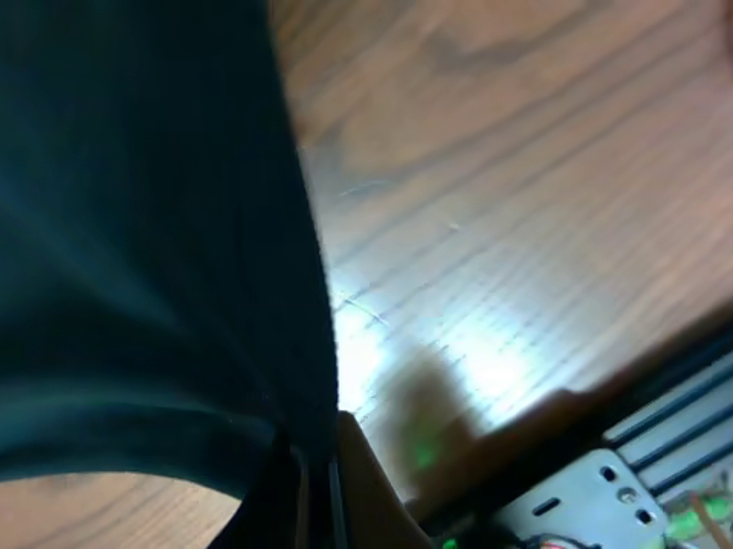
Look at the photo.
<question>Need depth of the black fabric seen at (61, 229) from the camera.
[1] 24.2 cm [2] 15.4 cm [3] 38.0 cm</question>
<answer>1</answer>
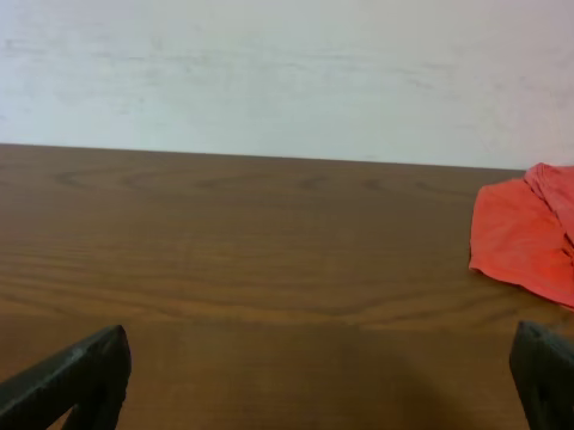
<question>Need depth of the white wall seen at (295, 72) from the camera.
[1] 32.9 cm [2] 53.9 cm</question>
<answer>2</answer>
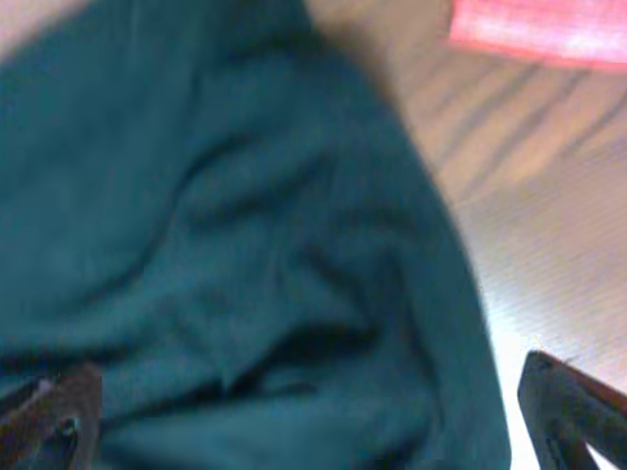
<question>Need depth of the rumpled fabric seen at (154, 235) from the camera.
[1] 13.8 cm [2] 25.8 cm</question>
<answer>2</answer>
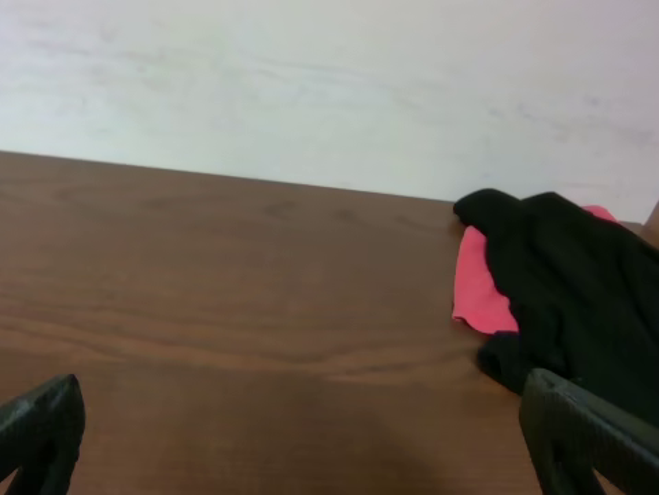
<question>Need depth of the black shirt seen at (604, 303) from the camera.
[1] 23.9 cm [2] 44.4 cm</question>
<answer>2</answer>
